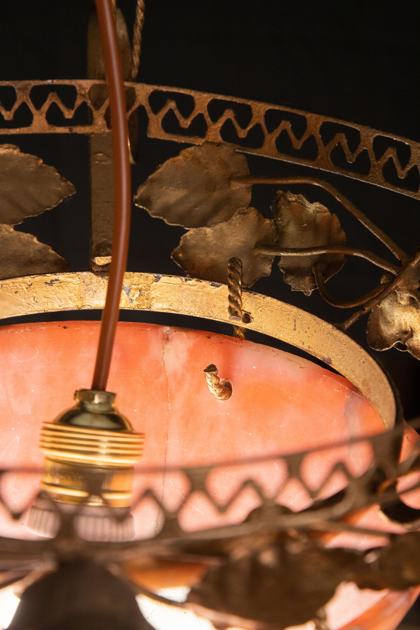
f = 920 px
In this image, is the brass socket ribbed collar narrower than 2.1 cm?
Answer: No
In this image, is the brass lamp socket narrower than 5 cm?
Answer: Yes
How much length does the brass lamp socket have? Answer in centimeters.
Answer: 5.3 cm
depth of the brass lamp socket
Answer in centimeters.
Answer: 34.0 cm
